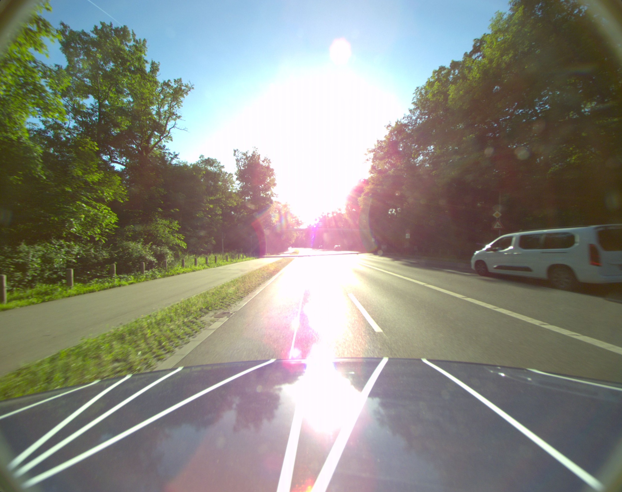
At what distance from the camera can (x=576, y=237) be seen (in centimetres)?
597

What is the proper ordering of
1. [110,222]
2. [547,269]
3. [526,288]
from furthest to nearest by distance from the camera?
[110,222], [526,288], [547,269]

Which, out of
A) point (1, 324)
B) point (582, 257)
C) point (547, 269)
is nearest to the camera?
point (1, 324)

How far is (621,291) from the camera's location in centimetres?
502

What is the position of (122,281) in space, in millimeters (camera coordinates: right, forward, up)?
(-8495, 9775, -1475)

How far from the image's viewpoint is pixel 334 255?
122ft

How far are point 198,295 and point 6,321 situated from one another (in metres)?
4.13

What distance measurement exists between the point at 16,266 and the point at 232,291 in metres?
6.38

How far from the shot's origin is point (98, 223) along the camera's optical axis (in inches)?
385

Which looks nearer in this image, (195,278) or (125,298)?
(125,298)

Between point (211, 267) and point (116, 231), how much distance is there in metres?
6.30

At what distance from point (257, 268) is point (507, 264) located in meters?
14.8

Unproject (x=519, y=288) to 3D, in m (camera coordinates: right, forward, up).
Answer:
(6.99, 7.36, -1.36)

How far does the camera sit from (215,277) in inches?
487

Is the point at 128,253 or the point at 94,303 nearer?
the point at 94,303

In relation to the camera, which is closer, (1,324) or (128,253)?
(1,324)

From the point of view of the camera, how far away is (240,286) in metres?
9.37

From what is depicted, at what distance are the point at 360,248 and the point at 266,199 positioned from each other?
3390 centimetres

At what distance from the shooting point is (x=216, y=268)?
1776cm

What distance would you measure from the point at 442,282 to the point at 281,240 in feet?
215

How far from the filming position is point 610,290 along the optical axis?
521 centimetres

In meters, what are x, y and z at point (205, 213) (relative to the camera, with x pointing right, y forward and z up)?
(-11.98, 24.54, 3.94)

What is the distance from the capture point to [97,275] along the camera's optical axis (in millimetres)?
9391
